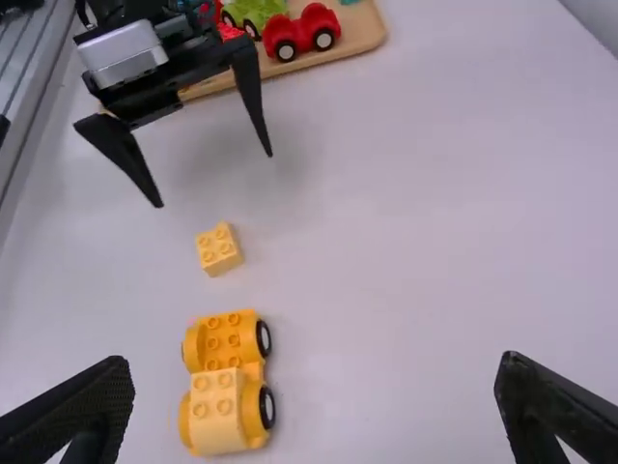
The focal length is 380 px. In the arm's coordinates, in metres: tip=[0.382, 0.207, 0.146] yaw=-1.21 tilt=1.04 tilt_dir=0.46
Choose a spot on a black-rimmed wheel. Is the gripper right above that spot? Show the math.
Black-rimmed wheel: pixel (266, 400)
Going straight down, the gripper lands at: (365, 440)
Offset right in the picture ≈ -0.064 m
Offset up in the picture ≈ 0.024 m
Picture right, in the arm's axes = (cos(yaw), sin(yaw)) = (cos(-1.21), sin(-1.21)) = (0.353, -0.936)
Picture up, in the arm's axes = (-sin(yaw), cos(yaw)) = (0.936, 0.353)
Move = offset right × picture right + offset up × picture up = -0.064 × (0.353, -0.936) + 0.024 × (0.936, 0.353) = (0.000, 0.068) m
New position = tip + move = (0.382, 0.207) + (0.000, 0.068) = (0.382, 0.275) m
Length of the move = √(0.000² + 0.068²) = 0.068 m
Lined up (within 0.02 m)? 0.068 ≥ 0.02, so no
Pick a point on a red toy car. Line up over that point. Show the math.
Red toy car: pixel (316, 31)
Going straight down, the gripper lands at: (365, 440)
Offset right in the picture ≈ -0.019 m
Offset up in the picture ≈ 0.425 m
Picture right, in the arm's axes = (cos(yaw), sin(yaw)) = (cos(-1.21), sin(-1.21)) = (0.353, -0.936)
Picture up, in the arm's axes = (-sin(yaw), cos(yaw)) = (0.936, 0.353)
Move = offset right × picture right + offset up × picture up = -0.019 × (0.353, -0.936) + 0.425 × (0.936, 0.353) = (0.391, 0.168) m
New position = tip + move = (0.382, 0.207) + (0.391, 0.168) = (0.773, 0.375) m
Length of the move = √(0.391² + 0.168²) = 0.426 m
Lined up already (within 0.02 m)? 0.426 ≥ 0.02, so no
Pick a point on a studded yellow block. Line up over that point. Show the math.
Studded yellow block: pixel (219, 251)
Going straight down, the gripper lands at: (365, 440)
Offset right in the picture ≈ -0.110 m
Offset up in the picture ≈ 0.143 m
Picture right, in the arm's axes = (cos(yaw), sin(yaw)) = (cos(-1.21), sin(-1.21)) = (0.353, -0.936)
Picture up, in the arm's axes = (-sin(yaw), cos(yaw)) = (0.936, 0.353)
Move = offset right × picture right + offset up × picture up = -0.110 × (0.353, -0.936) + 0.143 × (0.936, 0.353) = (0.095, 0.153) m
New position = tip + move = (0.382, 0.207) + (0.095, 0.153) = (0.477, 0.360) m
Length of the move = √(0.095² + 0.153²) = 0.180 m
Lined up already (within 0.02 m)? 0.180 ≥ 0.02, so no
